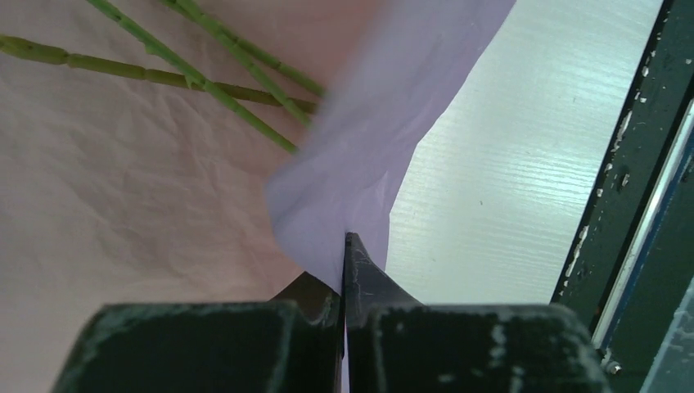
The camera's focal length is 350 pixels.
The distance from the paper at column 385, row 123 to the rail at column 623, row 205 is 18.9 cm.
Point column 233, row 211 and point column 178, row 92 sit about 6.4 cm from each other.
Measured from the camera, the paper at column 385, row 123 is 19.5 cm away.
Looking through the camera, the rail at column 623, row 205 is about 24.8 cm away.
